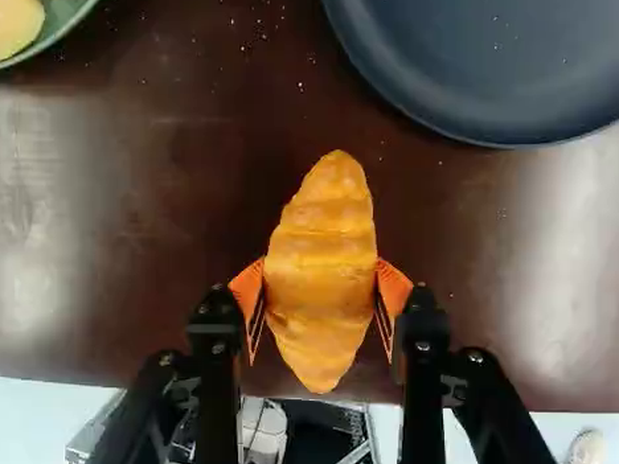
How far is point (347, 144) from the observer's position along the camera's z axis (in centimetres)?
21.3

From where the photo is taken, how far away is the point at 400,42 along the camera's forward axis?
192 mm

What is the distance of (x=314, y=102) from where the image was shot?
20.8 cm

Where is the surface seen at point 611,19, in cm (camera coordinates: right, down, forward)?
(19.3, -13.6, 18.3)

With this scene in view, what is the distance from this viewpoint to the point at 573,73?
7.54 inches

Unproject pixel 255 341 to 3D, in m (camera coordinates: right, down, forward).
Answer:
(-0.028, 0.057, 0.166)

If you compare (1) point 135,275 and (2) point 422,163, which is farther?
(1) point 135,275

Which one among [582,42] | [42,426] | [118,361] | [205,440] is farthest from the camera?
[42,426]

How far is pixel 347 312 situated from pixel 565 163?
187 mm

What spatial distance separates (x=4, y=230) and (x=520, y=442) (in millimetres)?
326

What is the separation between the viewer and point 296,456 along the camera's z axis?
27.47 inches

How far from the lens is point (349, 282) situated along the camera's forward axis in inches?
6.14

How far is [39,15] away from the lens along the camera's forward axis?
187 mm

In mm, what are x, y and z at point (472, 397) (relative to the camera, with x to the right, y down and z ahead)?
(58, 59, 111)

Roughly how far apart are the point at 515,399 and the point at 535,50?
0.208 metres

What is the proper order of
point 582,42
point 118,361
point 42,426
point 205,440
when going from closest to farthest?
point 205,440, point 582,42, point 118,361, point 42,426

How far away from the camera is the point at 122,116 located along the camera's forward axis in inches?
8.48

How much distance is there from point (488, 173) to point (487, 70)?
6.7 cm

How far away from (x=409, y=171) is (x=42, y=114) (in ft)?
0.840

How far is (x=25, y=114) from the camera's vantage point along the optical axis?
21.7 centimetres

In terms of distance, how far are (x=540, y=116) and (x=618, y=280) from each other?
140mm

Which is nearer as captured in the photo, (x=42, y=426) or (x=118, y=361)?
(x=118, y=361)

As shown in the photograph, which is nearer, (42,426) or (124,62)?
(124,62)
